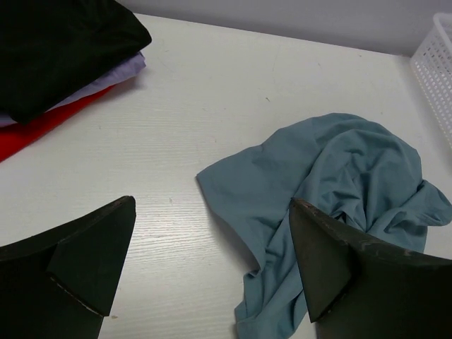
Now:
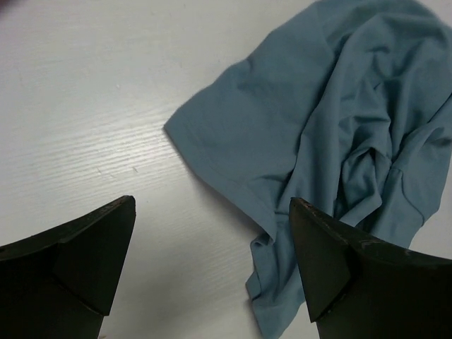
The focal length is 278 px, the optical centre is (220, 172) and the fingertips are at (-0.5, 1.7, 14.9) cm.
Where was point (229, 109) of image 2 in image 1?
[243, 173]
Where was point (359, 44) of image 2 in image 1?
[338, 145]
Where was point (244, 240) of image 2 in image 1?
[239, 271]
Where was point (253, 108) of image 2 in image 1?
[260, 175]
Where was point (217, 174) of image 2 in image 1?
[226, 211]
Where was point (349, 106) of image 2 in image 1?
[330, 185]
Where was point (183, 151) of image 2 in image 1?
[206, 193]
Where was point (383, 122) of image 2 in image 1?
[355, 199]
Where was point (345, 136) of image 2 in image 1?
[324, 203]
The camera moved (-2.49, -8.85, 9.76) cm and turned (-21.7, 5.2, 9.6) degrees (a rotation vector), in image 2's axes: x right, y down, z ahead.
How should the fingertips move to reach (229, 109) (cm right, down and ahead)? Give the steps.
Match in image 1: (243, 173)
Lens distortion: small
With the camera's turn undone = (243, 173) rotated by (21.7, -5.2, -9.6) degrees = (209, 61)
Shift in y = 61 − 109 = -48 px
Pixels from centre = 61 − 172 = -111 px
Depth = (focal length × move down − pixels from centre × move ahead) ÷ shift = (278 × (-8.85) − (-111) × 9.76) ÷ (-48) = (-2460.3 − (-1083.36)) ÷ (-48) = -1376.94 ÷ (-48) = 28.7 cm
Right of the camera = (x − centre x) × depth ÷ focal length = (229 − 220) × 28.7 ÷ 278 = 0.9 cm
Down from the camera = (y − centre y) × depth ÷ focal length = (109 − 172) × 28.7 ÷ 278 = -6.5 cm
From the fingertips = (right, down, depth) − fingertips = (0.9, -6.5, 28.7) − (-0.5, 1.7, 14.9) = (1.4, -8.2, 13.8) cm
Between the fingers? no
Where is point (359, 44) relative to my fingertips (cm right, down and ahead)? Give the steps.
Match in image 1: (338, 145)
Lens distortion: small
With the camera's turn undone = (338, 145) rotated by (21.7, -5.2, -9.6) degrees = (306, 12)
Shift in x = 306 − 359 = -53 px
Pixels from centre = 306 − 220 = 86 px
Depth = (focal length × move right − pixels from centre × move ahead) ÷ shift = (278 × (-2.49) − 86 × 9.76) ÷ (-53) = (-692.22 − 839.36) ÷ (-53) = -1531.58 ÷ (-53) = 28.9 cm
Right of the camera ≈ 14.6 cm
Down from the camera ≈ -13.4 cm
From the fingertips = (right, down, depth) − fingertips = (14.6, -13.4, 28.9) − (-0.5, 1.7, 14.9) = (15.1, -15.1, 14.0) cm
Between the fingers? no
